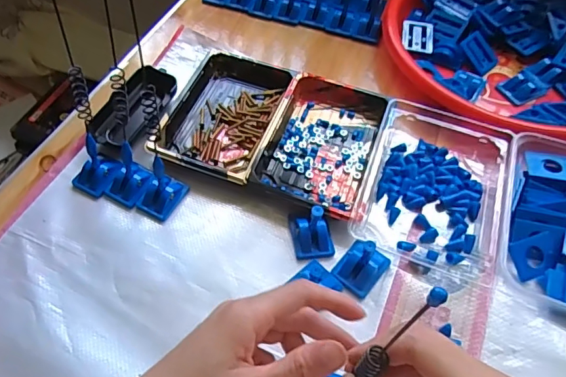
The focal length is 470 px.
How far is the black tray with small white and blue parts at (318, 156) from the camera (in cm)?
47.6
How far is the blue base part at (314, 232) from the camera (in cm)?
40.5
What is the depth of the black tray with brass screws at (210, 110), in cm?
50.1
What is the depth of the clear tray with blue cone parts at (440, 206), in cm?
43.7
